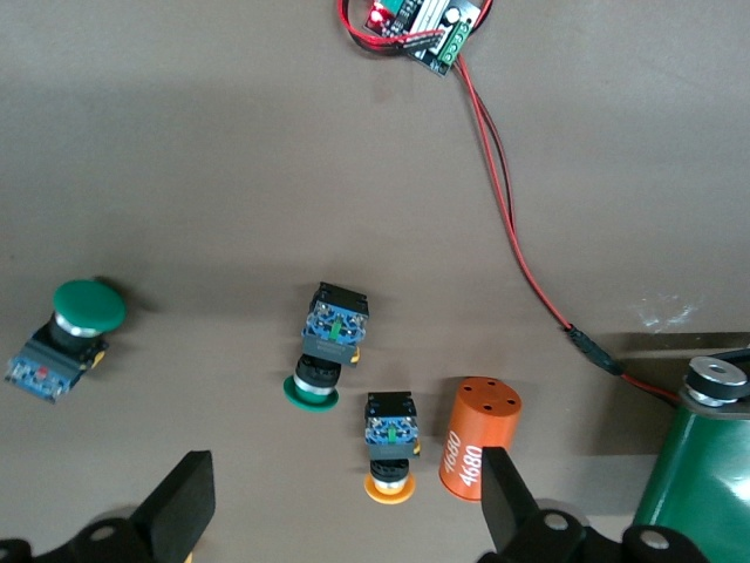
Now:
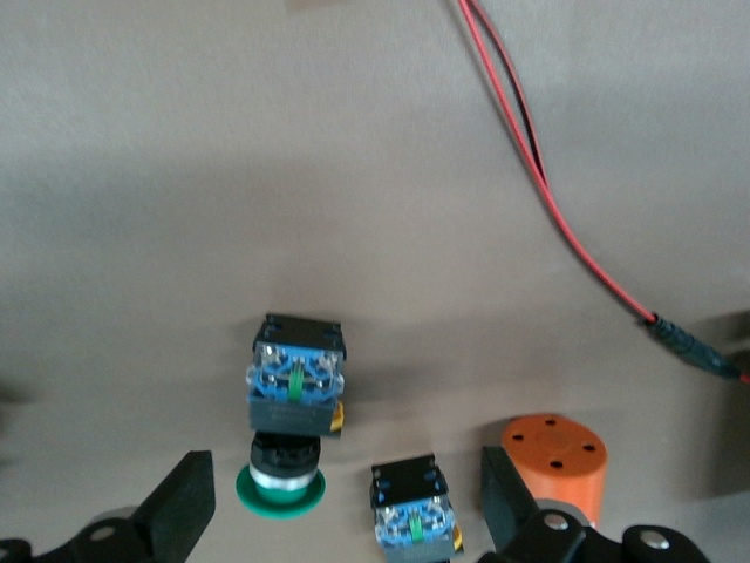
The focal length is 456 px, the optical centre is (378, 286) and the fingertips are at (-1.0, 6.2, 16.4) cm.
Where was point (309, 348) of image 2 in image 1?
[347, 309]
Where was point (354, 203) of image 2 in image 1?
[389, 223]
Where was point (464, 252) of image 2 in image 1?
[454, 264]
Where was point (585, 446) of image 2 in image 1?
[509, 400]
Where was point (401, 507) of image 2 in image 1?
[384, 419]
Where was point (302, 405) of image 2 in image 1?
[337, 343]
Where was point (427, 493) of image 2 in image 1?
[402, 413]
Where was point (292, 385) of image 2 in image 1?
[333, 330]
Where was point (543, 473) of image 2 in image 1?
[478, 411]
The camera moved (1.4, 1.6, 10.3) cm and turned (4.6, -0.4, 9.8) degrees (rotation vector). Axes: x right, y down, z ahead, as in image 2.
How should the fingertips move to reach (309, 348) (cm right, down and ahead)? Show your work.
In image 1: (347, 309)
Lens distortion: small
Corrected for the turn = (347, 309) rotated by (-4.6, 0.4, -9.8) degrees = (357, 350)
Disparity in x = 357 - 309 = 48 px
Pixels from centre = 357 - 378 = -21 px
Depth = (focal length * move right - pixels from centre * move ahead) / disparity = (456 * 1.4 - (-21) * 10.3) / 48 = (638.4 - (-216.3)) / 48 = 854.7 / 48 = 17.8 cm
Right of the camera = (x - centre x) * depth / focal length = (309 - 378) * 17.8 / 456 = -2.7 cm
Down from the camera = (y - centre y) * depth / focal length = (348 - 286) * 17.8 / 456 = 2.4 cm
From the fingertips = (right, down, depth) - fingertips = (-2.7, 2.4, 17.8) - (-1.0, 6.2, 16.4) = (-1.7, -3.8, 1.4) cm
If I closed now, would that point be between the fingertips? no
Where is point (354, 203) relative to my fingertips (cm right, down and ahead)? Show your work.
In image 1: (389, 223)
Lens distortion: small
Corrected for the turn = (389, 223) rotated by (-4.6, 0.4, -9.8) degrees = (384, 259)
Disparity in y = 259 - 203 = 56 px
Pixels from centre = 259 - 286 = -27 px
Depth = (focal length * move down - pixels from centre * move ahead) / disparity = (456 * 1.6 - (-27) * 10.3) / 56 = (729.6 - (-278.1)) / 56 = 1007.7 / 56 = 18.0 cm
Right of the camera = (x - centre x) * depth / focal length = (354 - 378) * 18.0 / 456 = -0.9 cm
Down from the camera = (y - centre y) * depth / focal length = (203 - 286) * 18.0 / 456 = -3.3 cm
From the fingertips = (right, down, depth) - fingertips = (-0.9, -3.3, 18.0) - (-1.0, 6.2, 16.4) = (0.1, -9.5, 1.6) cm
If I closed now, would that point be between the fingertips? no
